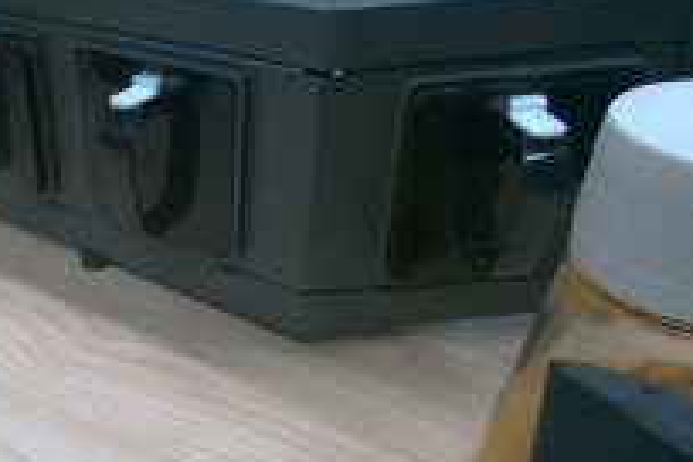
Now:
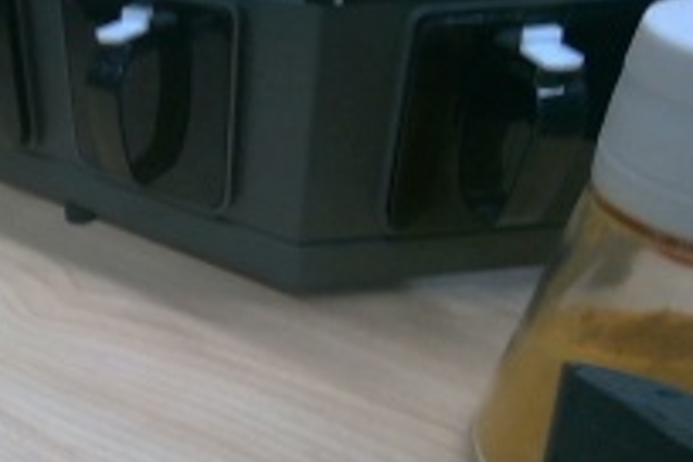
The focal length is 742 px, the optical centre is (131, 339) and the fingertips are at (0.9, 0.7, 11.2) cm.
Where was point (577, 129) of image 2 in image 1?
[563, 188]
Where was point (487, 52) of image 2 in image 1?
[478, 116]
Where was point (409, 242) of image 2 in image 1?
[408, 292]
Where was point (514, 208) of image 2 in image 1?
[507, 261]
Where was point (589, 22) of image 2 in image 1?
[572, 91]
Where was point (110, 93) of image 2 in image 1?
[122, 152]
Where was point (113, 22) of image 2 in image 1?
[125, 89]
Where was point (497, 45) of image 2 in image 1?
[487, 110]
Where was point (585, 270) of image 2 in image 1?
[566, 333]
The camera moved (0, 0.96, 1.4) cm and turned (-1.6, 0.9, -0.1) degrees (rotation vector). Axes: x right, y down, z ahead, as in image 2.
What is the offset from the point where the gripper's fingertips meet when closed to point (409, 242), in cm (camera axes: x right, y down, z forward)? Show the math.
Match in image 1: (408, 292)
Lens distortion: small
Corrected for the turn = (408, 292) rotated by (1.6, -0.9, 0.1) degrees = (395, 272)
Shift in y = 272 - 242 = 30 px
Pixels from centre = 272 - 339 = -67 px
Depth = (focal length * move down - pixels from centre * move ahead) / shift = (742 * 0.96 - (-67) * 1.4) / 30 = (712.32 - (-93.8)) / 30 = 806.12 / 30 = 26.9 cm
Right of the camera = (x - centre x) * depth / focal length = (409 - 131) * 26.9 / 742 = 10.1 cm
Down from the camera = (y - centre y) * depth / focal length = (242 - 339) * 26.9 / 742 = -3.5 cm
From the fingertips = (right, down, depth) - fingertips = (10.1, -3.5, 26.9) - (0.9, 0.7, 11.2) = (9.2, -4.2, 15.7) cm
Between the fingers? no
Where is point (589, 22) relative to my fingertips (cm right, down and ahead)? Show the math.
Match in image 1: (572, 91)
Lens distortion: small
Corrected for the turn = (572, 91) rotated by (1.6, -0.9, 0.1) degrees = (561, 71)
Shift in y = 71 - 22 = 49 px
Pixels from centre = 71 - 339 = -268 px
Depth = (focal length * move down - pixels from centre * move ahead) / shift = (742 * 0.96 - (-268) * 1.4) / 49 = (712.32 - (-375.2)) / 49 = 1087.52 / 49 = 22.2 cm
Right of the camera ≈ 13.9 cm
Down from the camera ≈ -9.6 cm
From the fingertips = (right, down, depth) - fingertips = (13.9, -9.6, 22.2) - (0.9, 0.7, 11.2) = (13.0, -10.3, 11.0) cm
Between the fingers? no
